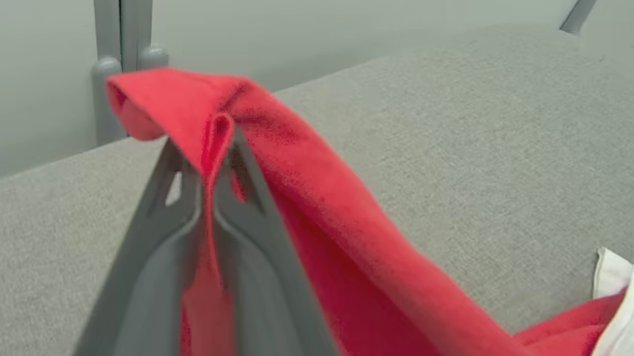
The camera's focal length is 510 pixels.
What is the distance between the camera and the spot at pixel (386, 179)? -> 40.5 centimetres
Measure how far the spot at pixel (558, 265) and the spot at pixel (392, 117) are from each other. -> 16.2 centimetres
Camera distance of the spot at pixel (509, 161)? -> 46.0 centimetres
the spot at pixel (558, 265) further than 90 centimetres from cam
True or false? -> False
